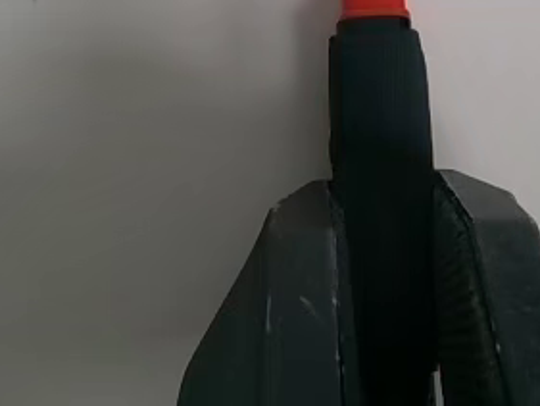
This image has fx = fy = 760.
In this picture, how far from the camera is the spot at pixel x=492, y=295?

About 70 mm.

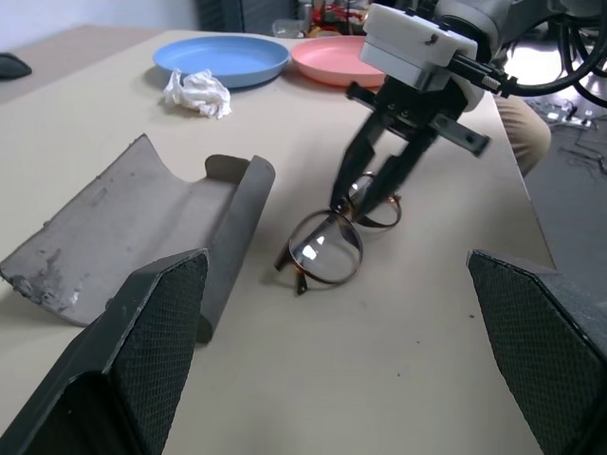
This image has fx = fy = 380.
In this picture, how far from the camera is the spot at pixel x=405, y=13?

About 179 mm.

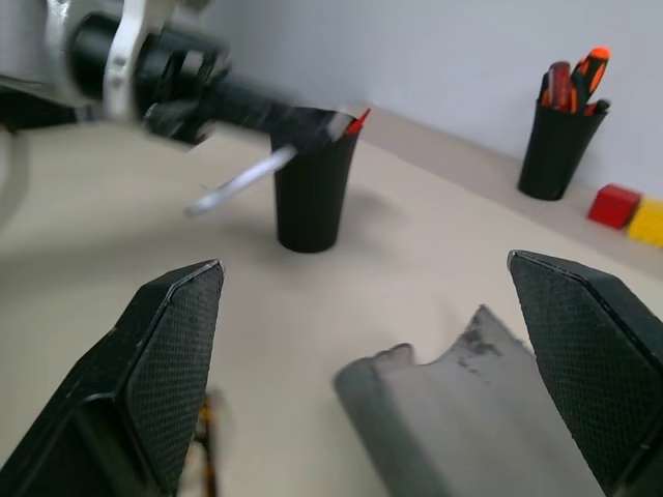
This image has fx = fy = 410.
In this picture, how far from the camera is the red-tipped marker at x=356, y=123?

About 329 mm.

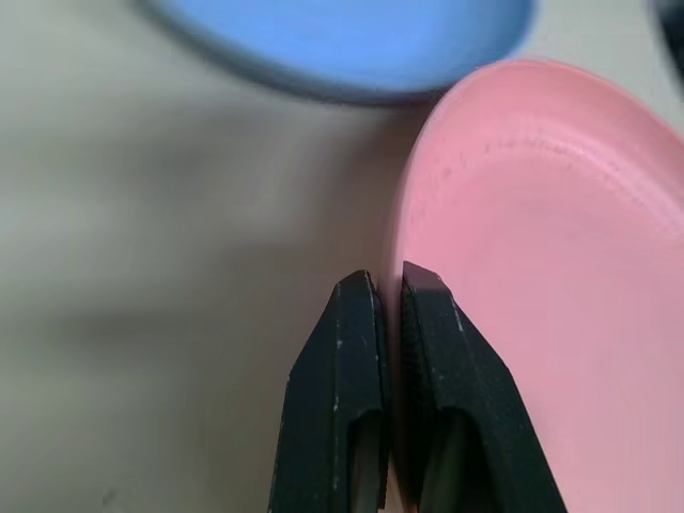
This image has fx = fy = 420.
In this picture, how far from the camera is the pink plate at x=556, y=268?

About 146 mm.

